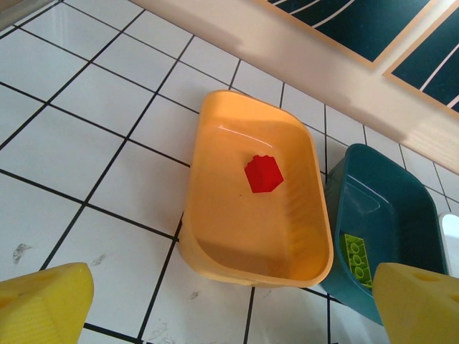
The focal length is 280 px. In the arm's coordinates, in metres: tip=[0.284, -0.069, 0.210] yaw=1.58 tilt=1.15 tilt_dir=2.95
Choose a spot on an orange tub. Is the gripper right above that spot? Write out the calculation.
Orange tub: pixel (222, 172)
Where the gripper would land: (133, 342)
Error right in the picture ≈ 0.076 m
Error up in the picture ≈ 0.200 m
Picture right, in the arm's axes = (cos(yaw), sin(yaw)) = (cos(1.58), sin(1.58)) = (-0.009, 1.000)
Picture up, in the arm's axes = (-sin(yaw), cos(yaw)) = (-1.000, -0.009)
Move = error right · picture right + error up · picture up = 0.076 · (-0.009, 1.000) + 0.200 · (-1.000, -0.009) = (-0.201, 0.074) m
New position = tip + move = (0.284, -0.069) + (-0.201, 0.074) = (0.083, 0.005) m
Distance to move = √((-0.201)² + 0.074²) = 0.214 m
Lined up (within 0.02 m)? 0.214 ≥ 0.02, so no
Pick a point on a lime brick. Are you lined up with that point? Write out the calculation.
Lime brick: pixel (356, 259)
Where the gripper would land: (133, 342)
Error right in the picture ≈ 0.262 m
Error up in the picture ≈ 0.105 m
Picture right, in the arm's axes = (cos(yaw), sin(yaw)) = (cos(1.58), sin(1.58)) = (-0.009, 1.000)
Picture up, in the arm's axes = (-sin(yaw), cos(yaw)) = (-1.000, -0.009)
Move = error right · picture right + error up · picture up = 0.262 · (-0.009, 1.000) + 0.105 · (-1.000, -0.009) = (-0.107, 0.261) m
New position = tip + move = (0.284, -0.069) + (-0.107, 0.261) = (0.177, 0.192) m
Distance to move = √((-0.107)² + 0.261²) = 0.282 m
Lined up (within 0.02 m)? 0.282 ≥ 0.02, so no
